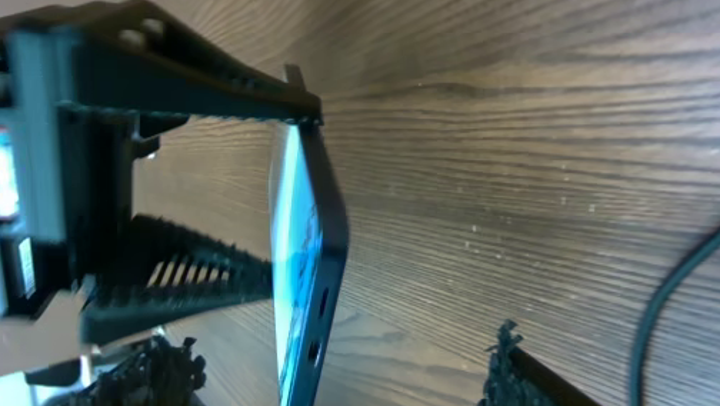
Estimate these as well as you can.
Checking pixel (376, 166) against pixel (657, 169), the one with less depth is pixel (657, 169).
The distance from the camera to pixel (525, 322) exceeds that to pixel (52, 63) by 121 mm.
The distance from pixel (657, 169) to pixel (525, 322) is 97 mm.
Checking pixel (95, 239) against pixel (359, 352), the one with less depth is pixel (95, 239).
